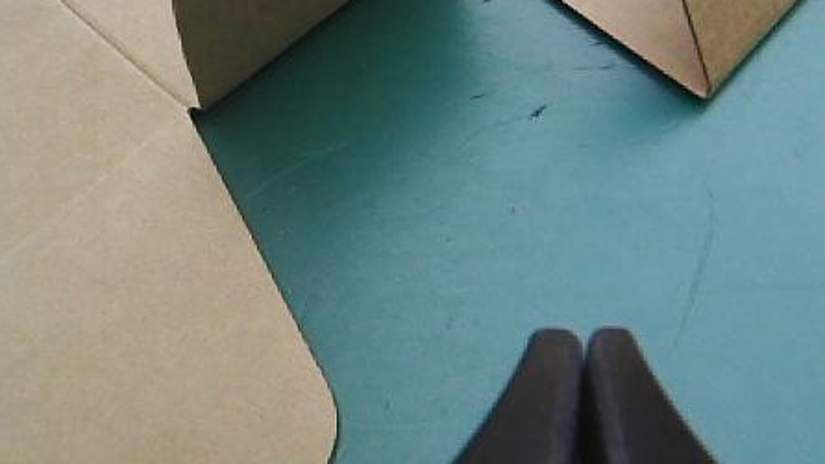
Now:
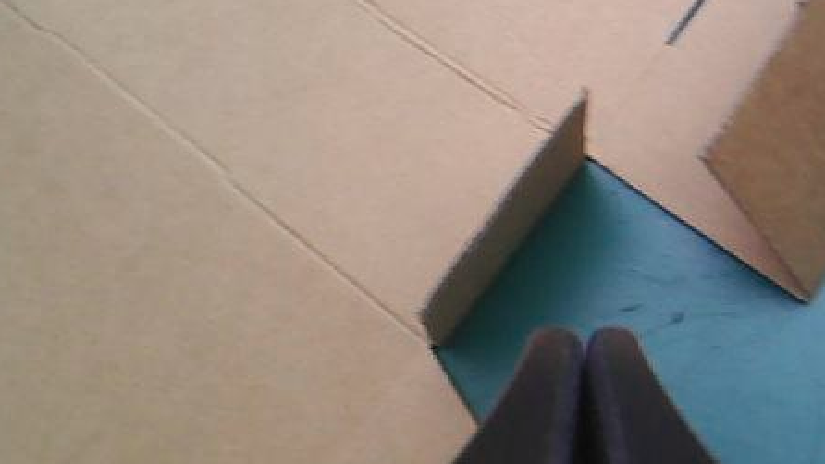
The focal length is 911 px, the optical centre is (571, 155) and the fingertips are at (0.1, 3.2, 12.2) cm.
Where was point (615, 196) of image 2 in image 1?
out of view
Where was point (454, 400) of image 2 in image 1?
[212, 179]
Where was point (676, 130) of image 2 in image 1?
out of view
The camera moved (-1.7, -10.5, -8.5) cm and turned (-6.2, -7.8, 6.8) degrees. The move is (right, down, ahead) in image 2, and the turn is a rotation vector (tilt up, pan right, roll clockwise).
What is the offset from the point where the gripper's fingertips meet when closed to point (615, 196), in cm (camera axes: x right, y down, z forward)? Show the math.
Match in image 1: out of view, so can't triangulate
Estimated depth: about 36.7 cm
Right of the camera = (x - centre x) * depth / focal length = (615 - 571) * 36.7 / 911 = 1.8 cm
Down from the camera = (y - centre y) * depth / focal length = (196 - 155) * 36.7 / 911 = 1.7 cm
From the fingertips = (right, down, depth) - fingertips = (1.8, 1.7, 36.7) - (0.1, 3.2, 12.2) = (1.7, -1.5, 24.5) cm
Between the fingers? no
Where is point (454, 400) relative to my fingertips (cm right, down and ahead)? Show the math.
Match in image 1: (212, 179)
Lens distortion: small
With the camera's turn undone = (212, 179) rotated by (6.2, 7.8, -6.8) degrees = (348, 115)
Shift in y = 115 - 400 = -285 px
Pixels from centre = 115 - 155 = -40 px
Depth = (focal length * move down - pixels from centre * move ahead) / shift = (911 * (-10.5) - (-40) * (-8.5)) / (-285) = (-9565.5 - 340) / (-285) = -9905.5 / (-285) = 34.8 cm
Right of the camera = (x - centre x) * depth / focal length = (454 - 571) * 34.8 / 911 = -4.5 cm
Down from the camera = (y - centre y) * depth / focal length = (400 - 155) * 34.8 / 911 = 9.4 cm
From the fingertips = (right, down, depth) - fingertips = (-4.5, 9.4, 34.8) - (0.1, 3.2, 12.2) = (-4.6, 6.2, 22.6) cm
Between the fingers? no
